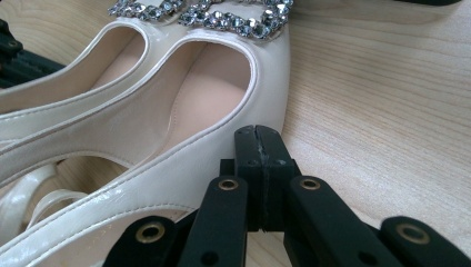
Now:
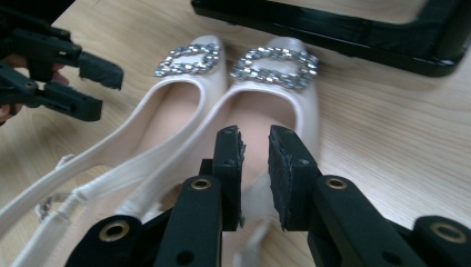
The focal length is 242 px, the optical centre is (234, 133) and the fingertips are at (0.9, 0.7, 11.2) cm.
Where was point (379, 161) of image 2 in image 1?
[370, 116]
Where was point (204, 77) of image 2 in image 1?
[157, 27]
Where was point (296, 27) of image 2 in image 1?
out of view
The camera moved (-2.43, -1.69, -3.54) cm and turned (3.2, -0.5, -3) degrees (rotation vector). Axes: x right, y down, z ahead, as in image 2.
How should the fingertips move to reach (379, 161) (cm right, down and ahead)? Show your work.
Same point in image 1: (370, 116)
Lens distortion: small
Corrected for the turn = (370, 116) rotated by (-3.2, 0.5, 3) degrees = (373, 137)
Parallax in y = 137 − 161 = -24 px
Pixels from centre = 137 − 133 = 4 px
Depth = (focal length × move down − pixels from centre × move ahead) ÷ parallax = (242 × (-1.69) − 4 × (-3.54)) ÷ (-24) = (-408.98 − (-14.16)) ÷ (-24) = -394.82 ÷ (-24) = 16.5 cm
Right of the camera = (x − centre x) × depth ÷ focal length = (379 − 234) × 16.5 ÷ 242 = 9.9 cm
Down from the camera = (y − centre y) × depth ÷ focal length = (161 − 133) × 16.5 ÷ 242 = 1.9 cm
From the fingertips = (right, down, depth) − fingertips = (9.9, 1.9, 16.5) − (0.9, 0.7, 11.2) = (9.0, 1.2, 5.3) cm
Between the fingers? no
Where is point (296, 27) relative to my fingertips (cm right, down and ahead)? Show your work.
Same point in image 1: out of view, so can't triangulate
Depth by eye ≈ 21.7 cm
Right of the camera = (x − centre x) × depth ÷ focal length = (296 − 234) × 21.7 ÷ 242 = 5.6 cm
Down from the camera = (y − centre y) × depth ÷ focal length = (27 − 133) × 21.7 ÷ 242 = -9.5 cm
From the fingertips = (right, down, depth) − fingertips = (5.6, -9.5, 21.7) − (0.9, 0.7, 11.2) = (4.7, -10.2, 10.5) cm
Between the fingers? no
